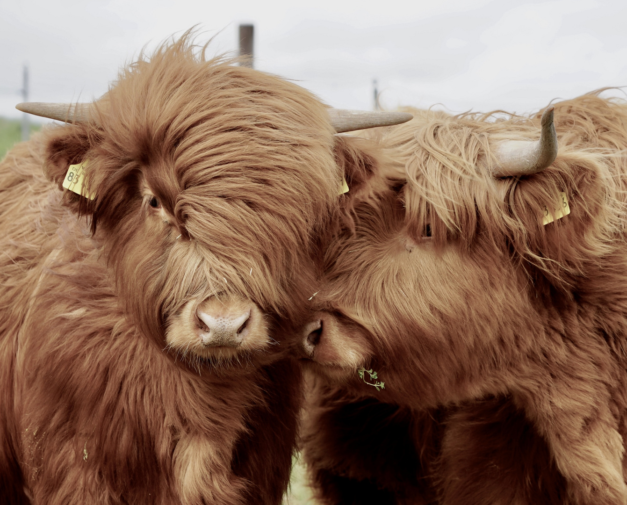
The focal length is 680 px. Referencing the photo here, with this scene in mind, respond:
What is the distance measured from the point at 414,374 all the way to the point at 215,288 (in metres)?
1.01

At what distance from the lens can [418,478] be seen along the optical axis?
144 inches

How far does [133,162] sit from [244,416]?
1119mm

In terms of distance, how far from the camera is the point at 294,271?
2.42m

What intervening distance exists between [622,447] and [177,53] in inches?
92.0

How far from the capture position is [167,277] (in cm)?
231

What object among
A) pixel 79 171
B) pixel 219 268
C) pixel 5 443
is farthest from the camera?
pixel 5 443

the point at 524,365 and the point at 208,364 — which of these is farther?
the point at 524,365

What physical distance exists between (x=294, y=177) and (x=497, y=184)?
863 mm

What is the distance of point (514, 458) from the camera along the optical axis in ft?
9.91

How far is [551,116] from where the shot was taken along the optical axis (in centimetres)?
220

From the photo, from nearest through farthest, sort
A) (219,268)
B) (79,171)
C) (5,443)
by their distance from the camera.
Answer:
(219,268), (79,171), (5,443)

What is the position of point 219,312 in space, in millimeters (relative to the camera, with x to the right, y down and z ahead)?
(-290, 183, 2104)

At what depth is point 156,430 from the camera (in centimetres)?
266

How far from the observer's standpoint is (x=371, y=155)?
2.62m

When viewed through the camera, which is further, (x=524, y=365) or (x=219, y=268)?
(x=524, y=365)

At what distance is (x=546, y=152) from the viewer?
2.39m

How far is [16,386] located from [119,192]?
114 cm

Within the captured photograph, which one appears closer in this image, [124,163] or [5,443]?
[124,163]

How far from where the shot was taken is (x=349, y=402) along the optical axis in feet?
11.8

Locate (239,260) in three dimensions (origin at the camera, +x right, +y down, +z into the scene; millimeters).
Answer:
(-239, 25, 2203)

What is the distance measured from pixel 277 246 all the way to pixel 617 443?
5.34 ft

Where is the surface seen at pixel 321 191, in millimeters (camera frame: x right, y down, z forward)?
(30, -215, 2410)
